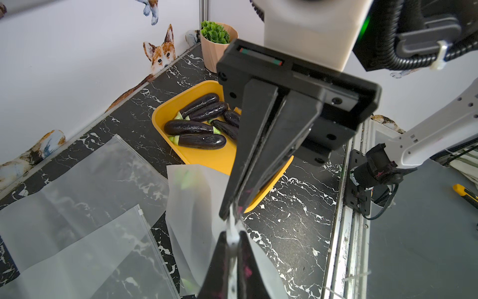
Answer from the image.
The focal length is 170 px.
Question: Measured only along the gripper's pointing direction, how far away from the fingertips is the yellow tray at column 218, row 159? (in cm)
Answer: approximately 34.3 cm

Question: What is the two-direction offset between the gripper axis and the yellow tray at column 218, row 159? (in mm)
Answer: left: 44 mm, down: 158 mm

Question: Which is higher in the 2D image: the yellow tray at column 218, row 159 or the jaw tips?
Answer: the yellow tray at column 218, row 159

